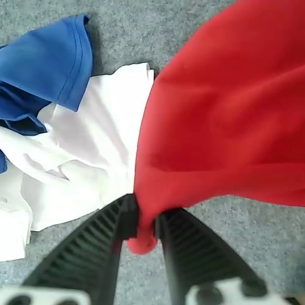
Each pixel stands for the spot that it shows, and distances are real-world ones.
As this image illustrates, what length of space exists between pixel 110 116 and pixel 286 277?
0.209 meters

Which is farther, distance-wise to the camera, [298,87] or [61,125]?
[61,125]

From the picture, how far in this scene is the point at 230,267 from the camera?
0.084 metres

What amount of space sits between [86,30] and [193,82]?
14.1cm

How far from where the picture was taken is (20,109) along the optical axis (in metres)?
0.213

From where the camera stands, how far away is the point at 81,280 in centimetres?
8.1

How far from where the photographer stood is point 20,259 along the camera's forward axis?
0.314 m

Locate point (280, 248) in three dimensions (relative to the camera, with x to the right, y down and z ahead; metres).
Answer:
(0.111, 0.083, 0.247)

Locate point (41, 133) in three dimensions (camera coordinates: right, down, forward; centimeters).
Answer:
(-8.2, -1.4, 21.4)

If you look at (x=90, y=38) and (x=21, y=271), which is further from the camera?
(x=21, y=271)

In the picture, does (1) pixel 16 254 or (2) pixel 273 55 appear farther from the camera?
(1) pixel 16 254

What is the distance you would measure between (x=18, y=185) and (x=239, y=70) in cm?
20.3

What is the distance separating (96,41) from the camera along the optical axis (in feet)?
0.873

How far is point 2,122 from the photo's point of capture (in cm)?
20.4

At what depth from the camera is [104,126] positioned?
0.248 m

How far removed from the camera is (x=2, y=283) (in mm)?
324

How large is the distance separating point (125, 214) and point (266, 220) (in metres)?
0.173
